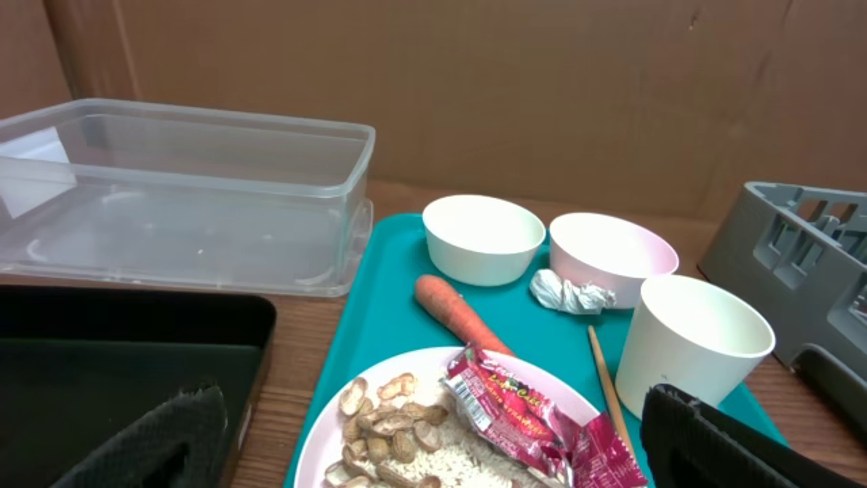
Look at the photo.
Operator: Determine if the end effector, advanced 0.41 m along its pointing direction, would still be short of the carrot at (438, 297). (Y/N)
Robot: N
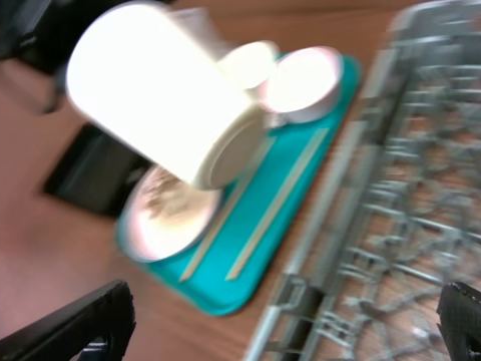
Operator: Determine if the end effector, advanced 0.5 m along its pointing direction, would still be short of the teal tray at (219, 296). (Y/N)
Robot: N
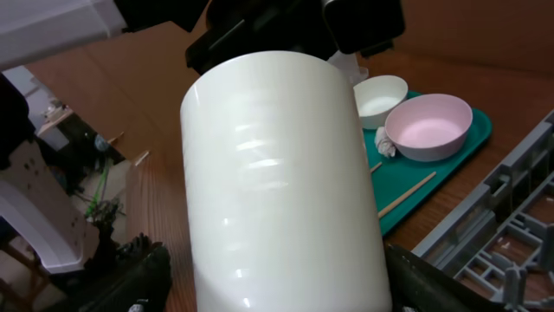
Operator: Determine if the end effector, advanced 0.15 m along its pointing direction, would still be short of the teal tray at (401, 172). (Y/N)
Robot: Y
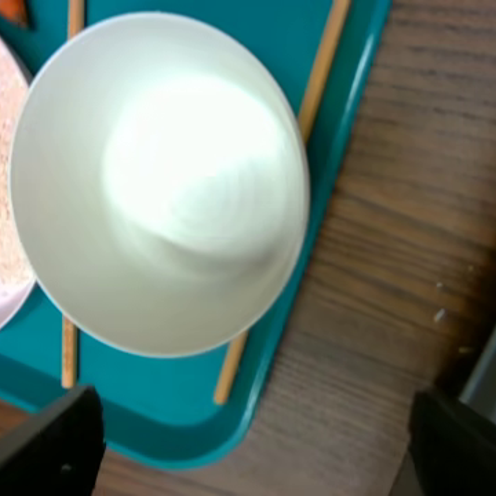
Operator: Determine if the end effector, advanced 0.07 m along its pointing direction, would still be short of the chopstick at (323, 66). (Y/N)
Robot: Y
